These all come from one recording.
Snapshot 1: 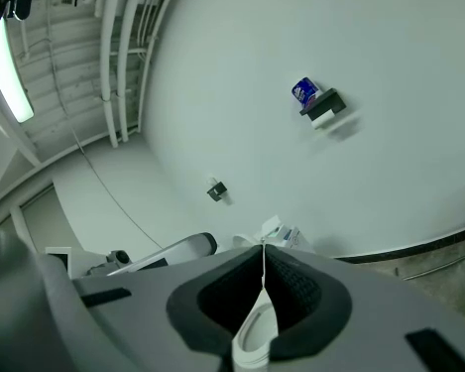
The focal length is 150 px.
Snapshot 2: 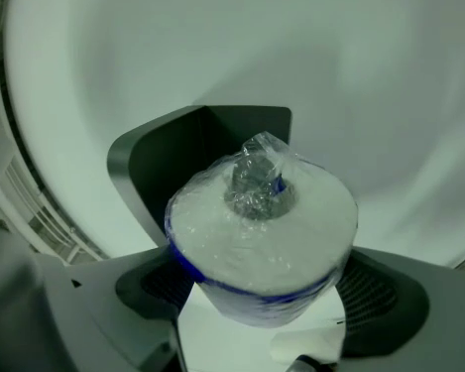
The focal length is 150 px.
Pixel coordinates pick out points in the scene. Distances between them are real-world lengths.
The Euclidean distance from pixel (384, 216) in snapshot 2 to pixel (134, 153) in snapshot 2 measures 26.3 cm.
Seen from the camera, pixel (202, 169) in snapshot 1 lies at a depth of 147.1 cm.
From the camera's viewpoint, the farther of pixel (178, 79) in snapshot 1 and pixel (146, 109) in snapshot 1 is pixel (146, 109) in snapshot 1.
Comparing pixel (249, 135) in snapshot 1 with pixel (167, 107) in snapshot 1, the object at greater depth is pixel (167, 107) in snapshot 1.
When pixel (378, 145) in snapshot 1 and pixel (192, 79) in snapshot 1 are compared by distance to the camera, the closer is pixel (378, 145) in snapshot 1.
